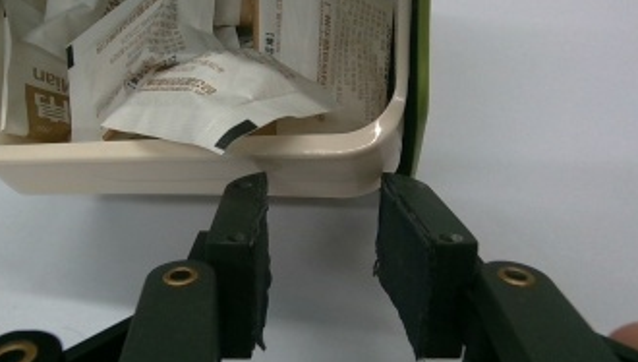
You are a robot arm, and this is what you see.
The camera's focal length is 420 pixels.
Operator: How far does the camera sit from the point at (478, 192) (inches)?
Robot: Estimated at 6.2 inches.
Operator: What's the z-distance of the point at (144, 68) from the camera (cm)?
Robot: Looks like 12.0 centimeters.
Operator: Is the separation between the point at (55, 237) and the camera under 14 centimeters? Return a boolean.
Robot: false
